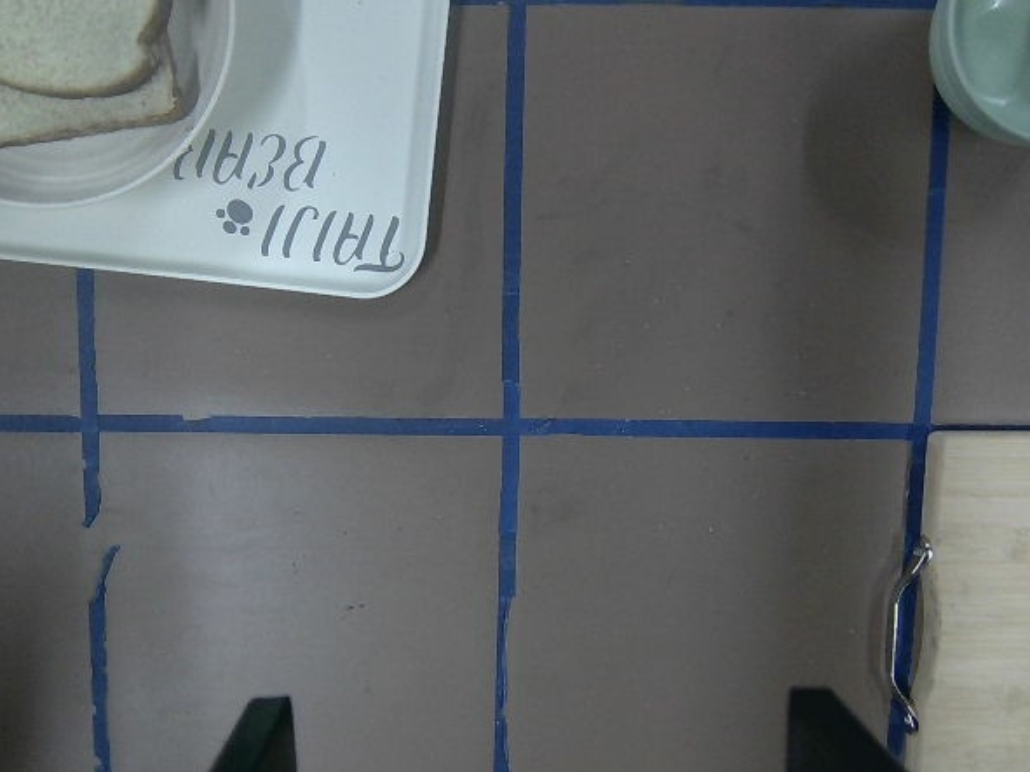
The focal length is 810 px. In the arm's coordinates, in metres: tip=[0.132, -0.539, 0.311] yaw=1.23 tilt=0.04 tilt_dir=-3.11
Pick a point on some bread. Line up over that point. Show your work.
Bread: pixel (51, 47)
Spot straight below the gripper: (507, 489)
Gap right in the picture ≈ -0.236 m
Gap up in the picture ≈ 0.244 m
Picture right, in the arm's axes = (cos(yaw), sin(yaw)) = (cos(1.23), sin(1.23)) = (0.334, 0.942)
Picture up, in the arm's axes = (-sin(yaw), cos(yaw)) = (-0.942, 0.334)
Move = gap right * picture right + gap up * picture up = -0.236 * (0.334, 0.942) + 0.244 * (-0.942, 0.334) = (-0.309, -0.141) m
Goal = tip + move = (0.132, -0.539) + (-0.309, -0.141) = (-0.177, -0.680) m
Distance to move = sqrt((-0.309)^2 + (-0.141)^2) = 0.340 m
Lined up already (within 0.02 m)? 0.340 >= 0.02, so no
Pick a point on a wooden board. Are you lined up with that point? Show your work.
Wooden board: pixel (969, 744)
Spot straight below the gripper: (507, 489)
Gap right in the picture ≈ 0.272 m
Gap up in the picture ≈ -0.157 m
Picture right, in the arm's axes = (cos(yaw), sin(yaw)) = (cos(1.23), sin(1.23)) = (0.334, 0.942)
Picture up, in the arm's axes = (-sin(yaw), cos(yaw)) = (-0.942, 0.334)
Move = gap right * picture right + gap up * picture up = 0.272 * (0.334, 0.942) + (-0.157) * (-0.942, 0.334) = (0.239, 0.204) m
Goal = tip + move = (0.132, -0.539) + (0.239, 0.204) = (0.371, -0.335) m
Distance to move = sqrt(0.239^2 + 0.204^2) = 0.314 m
Lined up (within 0.02 m)? 0.314 >= 0.02, so no
